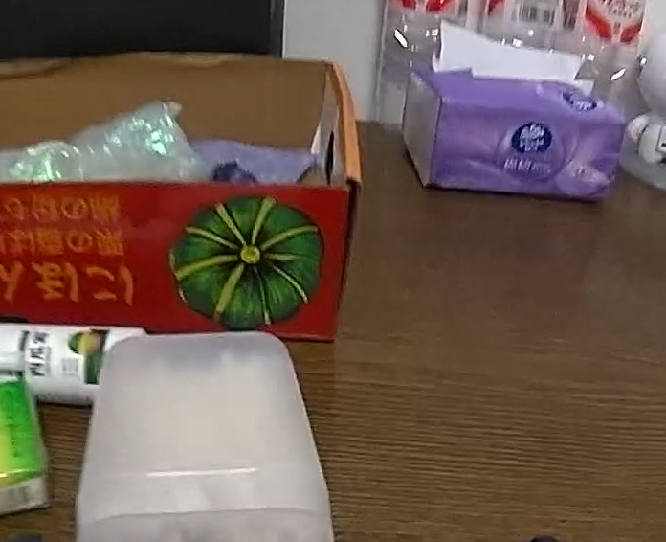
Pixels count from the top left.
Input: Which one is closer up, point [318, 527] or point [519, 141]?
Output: point [318, 527]
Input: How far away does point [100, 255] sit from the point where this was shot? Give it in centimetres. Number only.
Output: 27.1
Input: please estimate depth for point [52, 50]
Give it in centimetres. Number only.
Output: 47.1
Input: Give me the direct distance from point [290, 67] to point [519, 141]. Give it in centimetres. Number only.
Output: 15.6
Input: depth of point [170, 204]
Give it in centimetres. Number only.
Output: 26.1
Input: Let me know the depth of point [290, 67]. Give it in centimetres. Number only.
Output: 45.9
